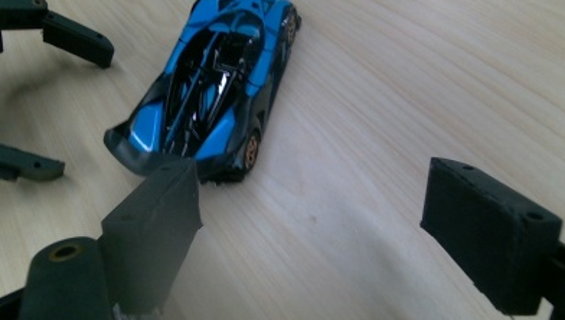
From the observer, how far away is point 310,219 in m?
0.15

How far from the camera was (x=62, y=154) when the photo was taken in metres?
0.19

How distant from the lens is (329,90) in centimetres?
18.7

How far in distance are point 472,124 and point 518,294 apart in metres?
0.12

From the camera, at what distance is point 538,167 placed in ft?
0.49

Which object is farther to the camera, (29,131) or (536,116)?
(29,131)

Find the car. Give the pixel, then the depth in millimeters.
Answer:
(212, 85), 161 millimeters

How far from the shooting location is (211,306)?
141 mm

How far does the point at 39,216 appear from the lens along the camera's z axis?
173 millimetres

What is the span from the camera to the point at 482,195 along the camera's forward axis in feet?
0.24

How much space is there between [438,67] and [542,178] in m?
0.08

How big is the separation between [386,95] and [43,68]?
0.24 metres

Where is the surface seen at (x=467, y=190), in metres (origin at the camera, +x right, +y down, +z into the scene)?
(0.047, 0.008, 0.079)

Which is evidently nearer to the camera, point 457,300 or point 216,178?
point 457,300

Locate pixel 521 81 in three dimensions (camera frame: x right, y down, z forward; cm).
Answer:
(13.3, -4.4, 17.3)

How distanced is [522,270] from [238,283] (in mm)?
111

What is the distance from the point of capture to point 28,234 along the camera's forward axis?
169 millimetres

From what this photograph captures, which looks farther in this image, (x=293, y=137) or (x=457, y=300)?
(x=293, y=137)
